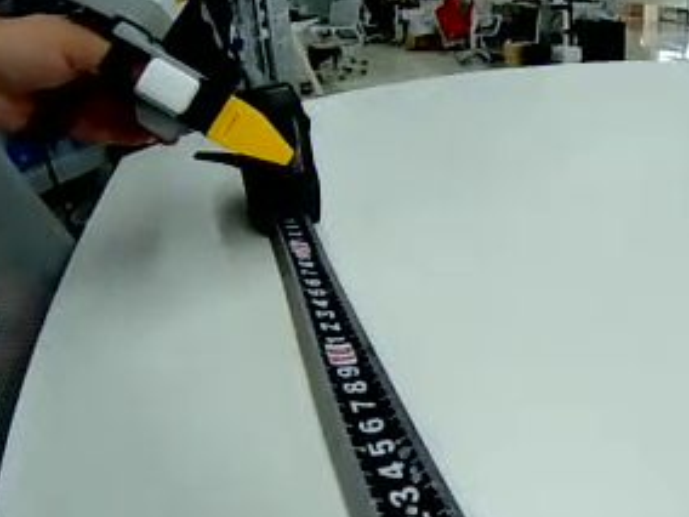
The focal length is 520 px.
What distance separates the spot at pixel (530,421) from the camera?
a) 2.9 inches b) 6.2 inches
b
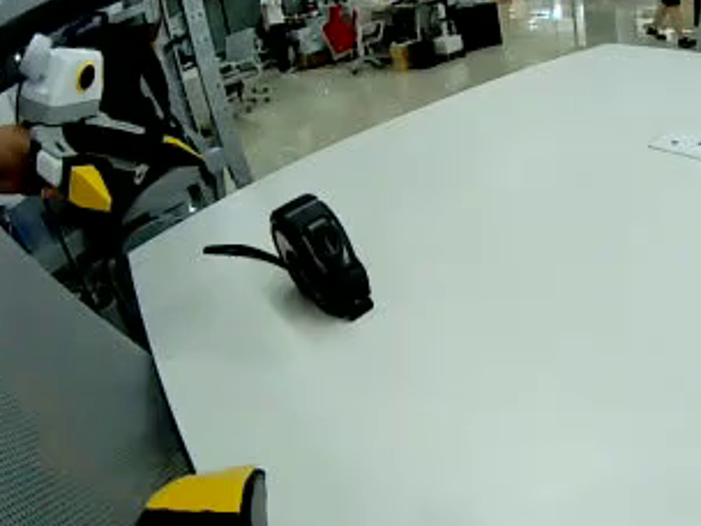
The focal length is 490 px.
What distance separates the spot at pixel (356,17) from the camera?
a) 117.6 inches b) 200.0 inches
b
